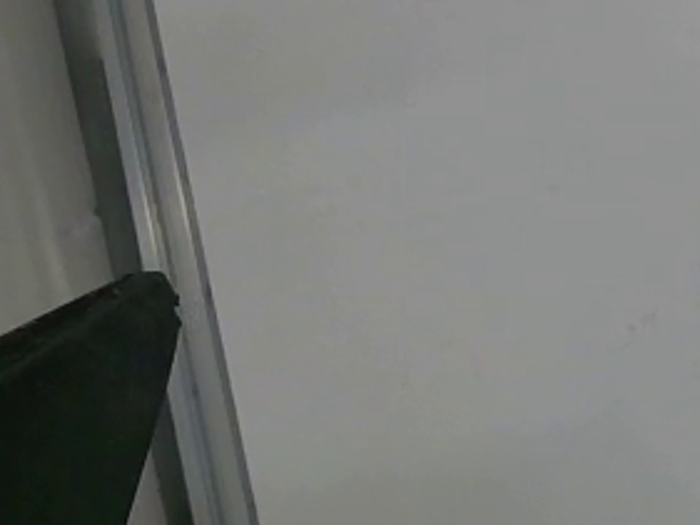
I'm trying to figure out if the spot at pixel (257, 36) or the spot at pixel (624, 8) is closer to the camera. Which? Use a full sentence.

Comparing the spot at pixel (257, 36) with the spot at pixel (624, 8), the nearer to the camera is the spot at pixel (624, 8).

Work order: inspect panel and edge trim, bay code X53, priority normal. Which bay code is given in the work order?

The bay code is X53.

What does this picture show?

It shows a close view of a plain grey-white surface with a metallic edge running along its left side, and a dark, tapered object in the lower left corner.

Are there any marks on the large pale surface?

Yes, it has a few faint smudges or specks, mostly towards the right.

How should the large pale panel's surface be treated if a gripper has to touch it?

Touch gently, avoid scratching it.

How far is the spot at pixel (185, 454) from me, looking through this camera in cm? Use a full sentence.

In this image, the depth of the spot at pixel (185, 454) is roughly 52.9 cm.

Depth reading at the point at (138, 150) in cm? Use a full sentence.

The point at (138, 150) appears at a camera distance of 53.4 cm.

